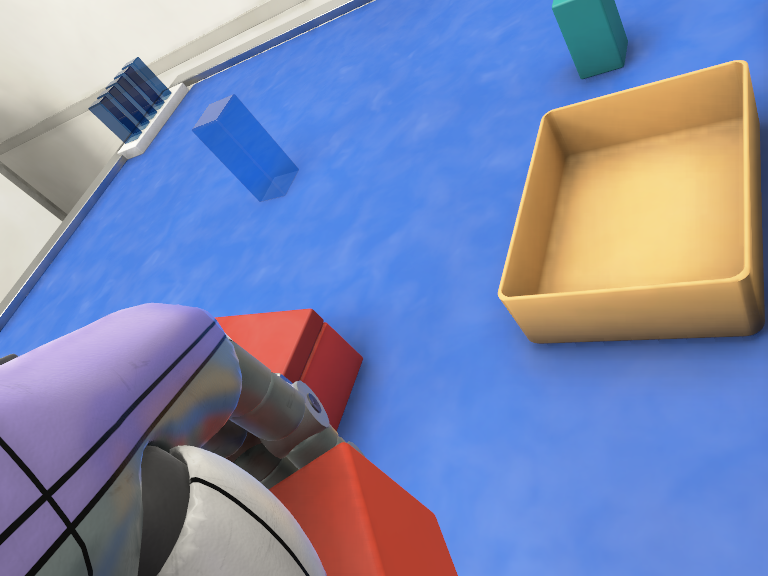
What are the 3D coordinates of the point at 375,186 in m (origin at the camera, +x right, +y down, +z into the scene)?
(-0.008, -0.100, 0.608)

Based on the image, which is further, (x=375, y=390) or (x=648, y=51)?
(x=648, y=51)

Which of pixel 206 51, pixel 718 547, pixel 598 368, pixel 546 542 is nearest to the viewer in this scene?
pixel 718 547

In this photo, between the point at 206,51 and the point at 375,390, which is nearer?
the point at 375,390

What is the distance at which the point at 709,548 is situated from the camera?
10.69 inches

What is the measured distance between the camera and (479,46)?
66.9 centimetres

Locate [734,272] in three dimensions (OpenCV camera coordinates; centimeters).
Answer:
(19.4, -0.9, 34.1)

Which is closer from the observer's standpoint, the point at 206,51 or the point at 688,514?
the point at 688,514

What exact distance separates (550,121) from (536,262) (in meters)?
0.113

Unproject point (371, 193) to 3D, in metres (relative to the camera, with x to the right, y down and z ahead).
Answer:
(-0.012, -0.093, 0.604)

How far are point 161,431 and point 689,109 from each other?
419 mm

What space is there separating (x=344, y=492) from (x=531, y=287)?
0.278 metres

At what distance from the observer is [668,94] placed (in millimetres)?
404

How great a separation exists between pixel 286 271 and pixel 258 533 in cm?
52.3

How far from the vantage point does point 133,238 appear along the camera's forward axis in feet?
2.874

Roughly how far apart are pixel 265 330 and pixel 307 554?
13.87 inches

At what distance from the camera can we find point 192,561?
0.260 feet

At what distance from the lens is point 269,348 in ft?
1.385

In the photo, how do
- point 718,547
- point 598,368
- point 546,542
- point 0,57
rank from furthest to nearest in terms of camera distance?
point 0,57 → point 598,368 → point 546,542 → point 718,547

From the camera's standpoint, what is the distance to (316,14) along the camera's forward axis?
3.291ft

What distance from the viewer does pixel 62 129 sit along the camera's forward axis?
2.276 meters

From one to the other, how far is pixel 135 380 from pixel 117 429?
0.013m

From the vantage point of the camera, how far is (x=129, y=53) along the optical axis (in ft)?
6.068
